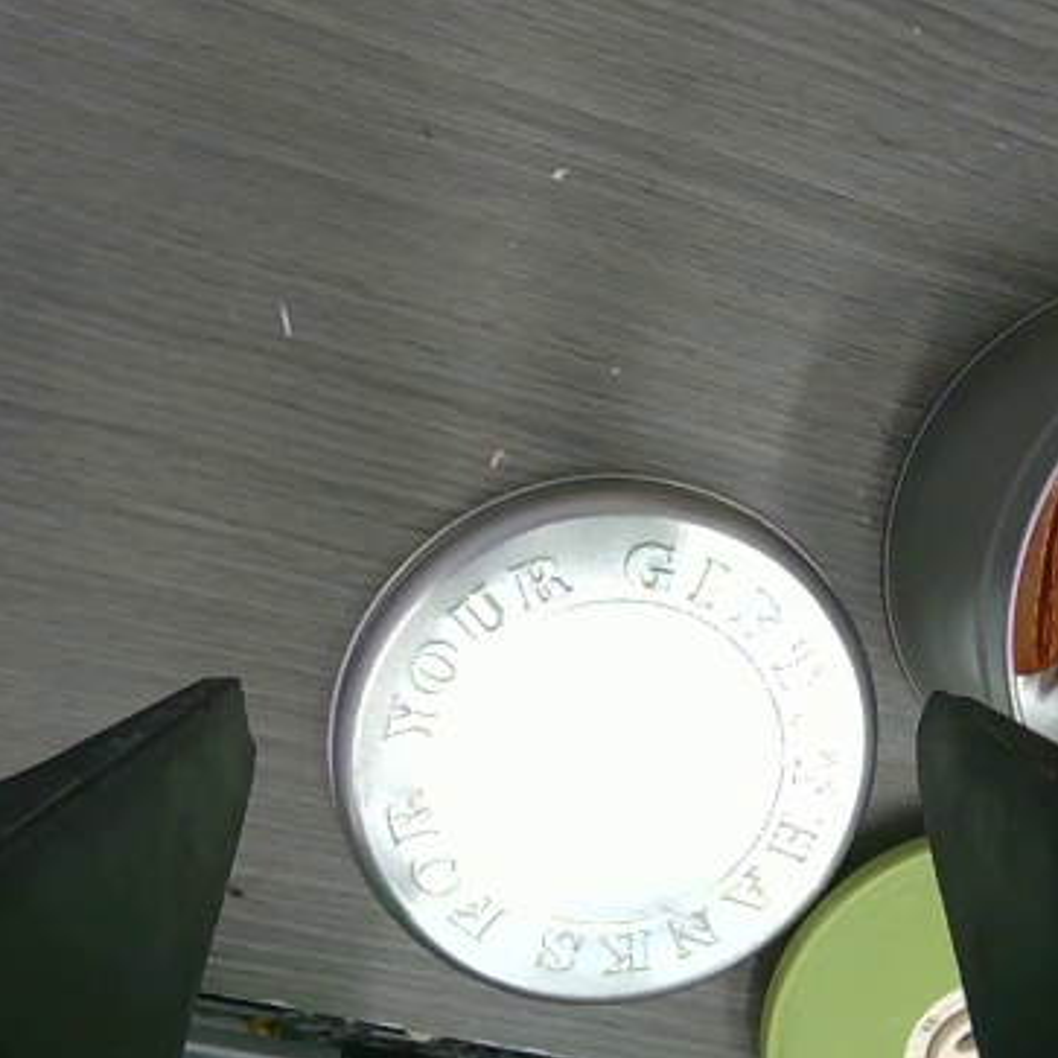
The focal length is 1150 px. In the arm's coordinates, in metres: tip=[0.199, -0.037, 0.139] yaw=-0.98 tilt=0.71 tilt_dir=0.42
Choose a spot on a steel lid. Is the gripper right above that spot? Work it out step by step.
Steel lid: at (607, 718)
Going straight down, the gripper lands at: (511, 565)
Offset right in the image ≈ 0.022 m
Offset up in the image ≈ -0.038 m
Image right, in the arm's axes = (cos(yaw), sin(yaw)) = (cos(-0.98), sin(-0.98)) = (0.557, -0.830)
Image up, in the arm's axes = (-sin(yaw), cos(yaw)) = (0.830, 0.557)
Move = offset right × image right + offset up × image up = 0.022 × (0.557, -0.830) + (-0.038) × (0.830, 0.557) = (-0.019, -0.039) m
New position = tip + move = (0.199, -0.037) + (-0.019, -0.039) = (0.180, -0.076) m
Distance to move = √((-0.019)² + (-0.039)²) = 0.043 m
Lined up (within 0.02 m)? 0.043 ≥ 0.02, so no
